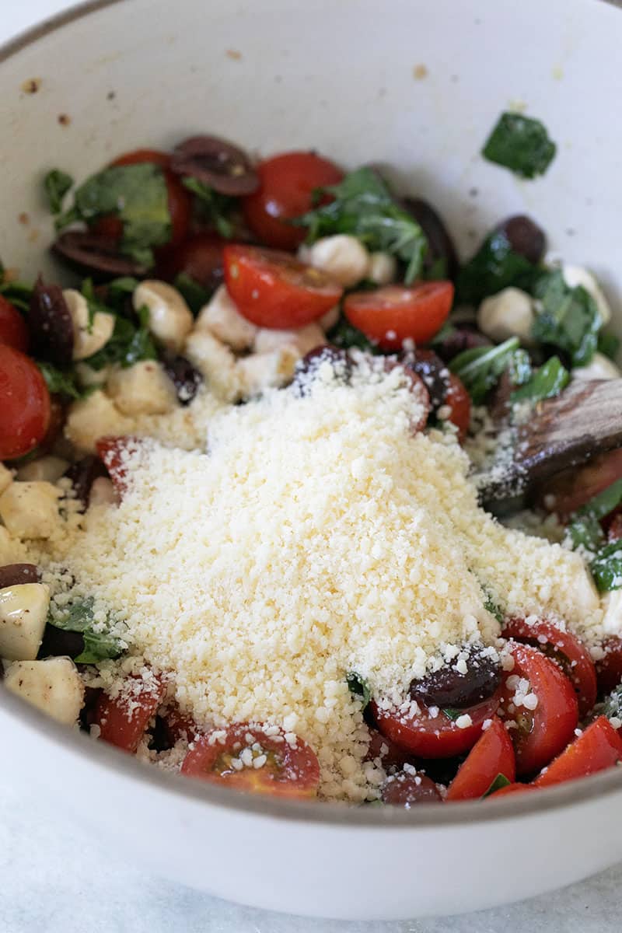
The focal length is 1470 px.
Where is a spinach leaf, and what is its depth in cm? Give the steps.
Location: (368, 219)
Opposite edges: (317, 192), (426, 250)
Span in pixels = sqrt((426 - 317)**2 + (250 - 192)**2) = 123 px
Actual span ~ 3.3 cm
Distance from the camera = focal length * actual span / span in pixels = 1470 * 3.3 / 123 = 39.4 cm
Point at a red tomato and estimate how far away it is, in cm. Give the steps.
Location: (247, 776)
Opposite edges: (188, 751), (319, 773)
Span in pixels = sqrt((319 - 188)**2 + (773 - 751)**2) = 133 px
Actual span ~ 2.6 cm
Distance from the camera = focal length * actual span / span in pixels = 1470 * 2.6 / 133 = 28.7 cm
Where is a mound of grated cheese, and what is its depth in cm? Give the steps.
Location: (311, 564)
Opposite edges: (50, 564), (579, 560)
Span in pixels = sqrt((579 - 50)**2 + (564 - 560)**2) = 529 px
Actual span ~ 11.4 cm
Distance from the camera = focal length * actual span / span in pixels = 1470 * 11.4 / 529 = 31.7 cm
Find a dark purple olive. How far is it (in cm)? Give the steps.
Location: (94, 255)
Opposite edges: (55, 242), (145, 271)
Span in pixels = sqrt((145 - 55)**2 + (271 - 242)**2) = 95 px
Actual span ~ 2.4 cm
Distance from the camera = focal length * actual span / span in pixels = 1470 * 2.4 / 95 = 37.1 cm
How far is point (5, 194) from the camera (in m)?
0.357
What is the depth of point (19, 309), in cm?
35.8
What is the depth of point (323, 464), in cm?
32.5
